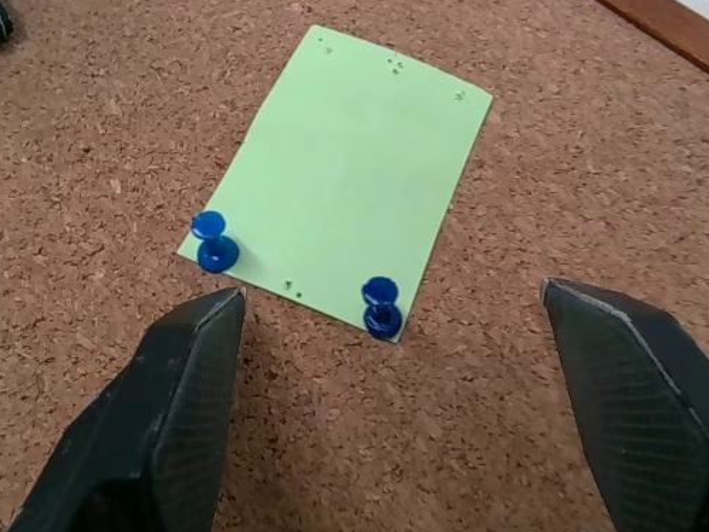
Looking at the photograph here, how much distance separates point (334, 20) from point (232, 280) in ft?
0.286

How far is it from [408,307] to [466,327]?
0.039ft

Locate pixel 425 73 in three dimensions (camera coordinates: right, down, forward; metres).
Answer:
(0.019, -0.051, 0.146)

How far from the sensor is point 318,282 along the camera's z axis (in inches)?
4.46

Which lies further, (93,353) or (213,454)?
(93,353)

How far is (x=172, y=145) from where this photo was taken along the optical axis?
0.426 ft

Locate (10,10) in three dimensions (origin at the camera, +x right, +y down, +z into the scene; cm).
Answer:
(-9.8, -7.3, 15.3)

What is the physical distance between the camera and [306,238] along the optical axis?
118 millimetres

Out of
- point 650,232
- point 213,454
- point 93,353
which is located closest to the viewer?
point 213,454

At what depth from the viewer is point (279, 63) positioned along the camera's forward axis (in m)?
0.146

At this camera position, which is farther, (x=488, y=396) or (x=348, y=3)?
(x=348, y=3)

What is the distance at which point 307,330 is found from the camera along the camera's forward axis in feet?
0.356

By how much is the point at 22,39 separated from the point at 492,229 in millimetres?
135

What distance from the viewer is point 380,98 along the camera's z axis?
0.140m

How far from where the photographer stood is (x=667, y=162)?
0.136 meters

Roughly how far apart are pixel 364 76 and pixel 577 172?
59mm

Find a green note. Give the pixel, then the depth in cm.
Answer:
(343, 181), 12.6 cm

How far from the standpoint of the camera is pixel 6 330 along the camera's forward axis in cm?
10.5
